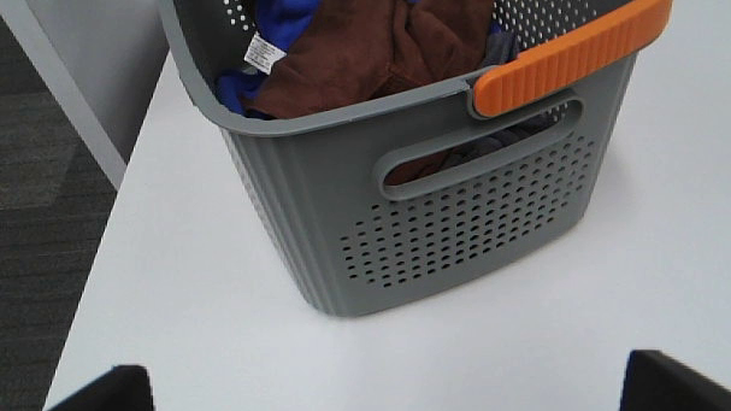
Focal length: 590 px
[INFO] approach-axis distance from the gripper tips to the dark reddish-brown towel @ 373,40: 16.0 in
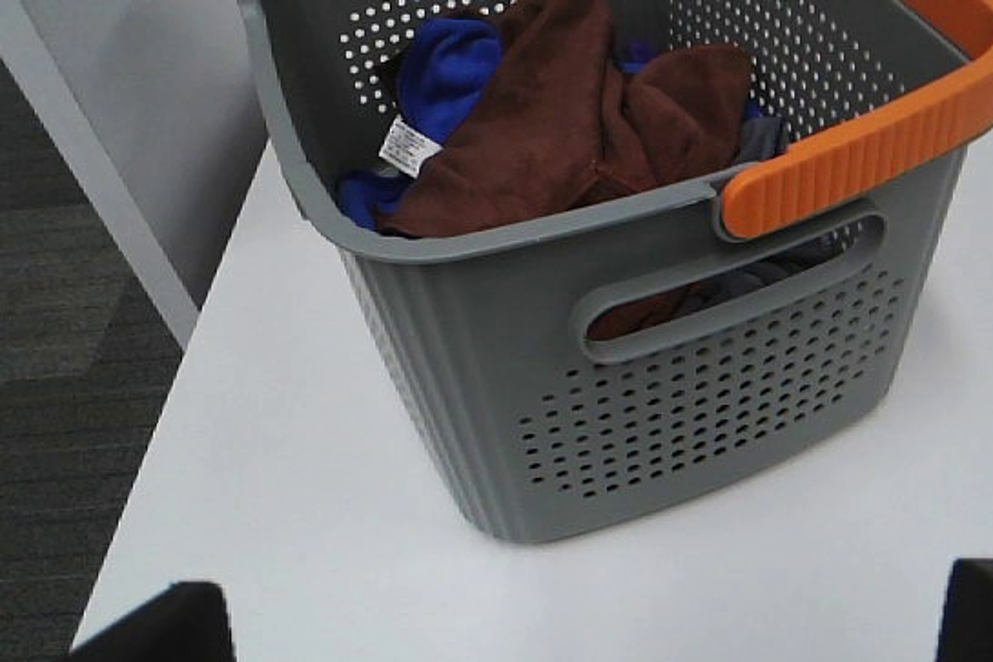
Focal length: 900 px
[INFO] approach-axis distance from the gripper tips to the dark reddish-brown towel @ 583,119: 16.0 in
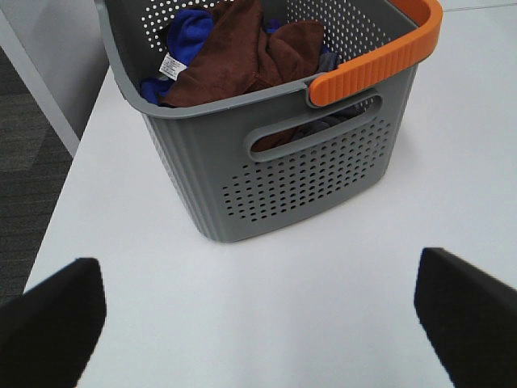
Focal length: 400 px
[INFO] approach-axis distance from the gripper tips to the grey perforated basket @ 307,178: 9.8 in
